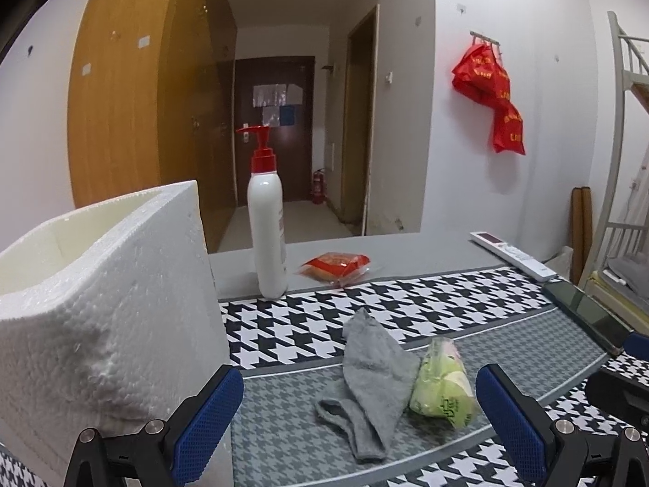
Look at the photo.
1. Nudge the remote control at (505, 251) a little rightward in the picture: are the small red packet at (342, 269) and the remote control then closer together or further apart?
Further apart
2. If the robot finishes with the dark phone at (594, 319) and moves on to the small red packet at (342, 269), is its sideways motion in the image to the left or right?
Left
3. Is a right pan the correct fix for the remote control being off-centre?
Yes
